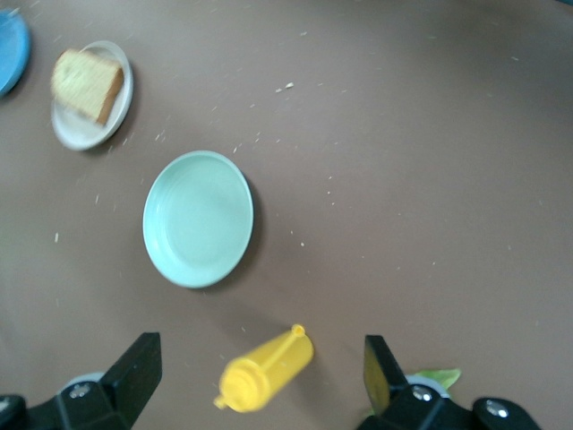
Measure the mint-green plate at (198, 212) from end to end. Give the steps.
Actual size ≈ 20.0 cm
Edges: (197, 151), (197, 287)
Apparent size = 287 - 151 = 136 px
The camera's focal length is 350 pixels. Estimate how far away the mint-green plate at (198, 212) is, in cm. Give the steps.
Depth = focal length · actual size / apparent size = 350 · 20.0 / 136 = 51.5 cm
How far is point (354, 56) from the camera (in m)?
0.46
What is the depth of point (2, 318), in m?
0.71
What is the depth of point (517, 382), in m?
0.36
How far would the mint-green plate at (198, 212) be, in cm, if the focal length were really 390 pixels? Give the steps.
Depth = focal length · actual size / apparent size = 390 · 20.0 / 136 = 57.4 cm
